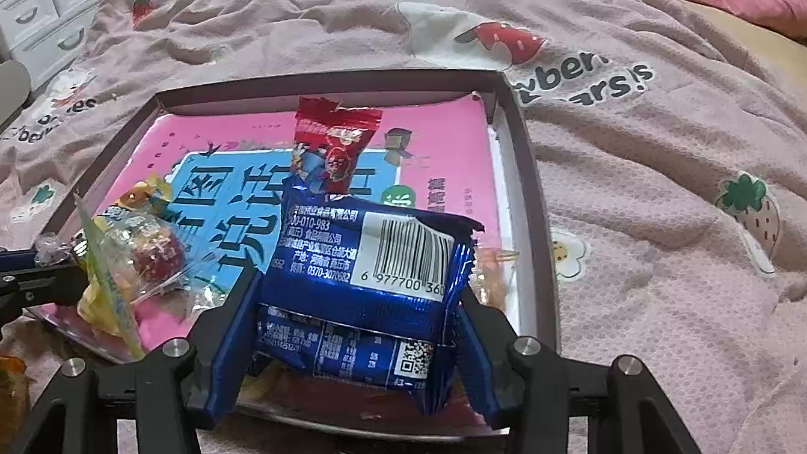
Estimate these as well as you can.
Prompt: If a banner gradually covered the image from the bottom up, which of the red wrapper or the blue foil packet near 349,261 would be hidden first?
Response: the blue foil packet

Prompt: Sorting the red wrapper and the blue foil packet near 349,261 by pixel row counted from the top, largest first, which ends up first in the list: the blue foil packet near 349,261 or the red wrapper?
Response: the blue foil packet

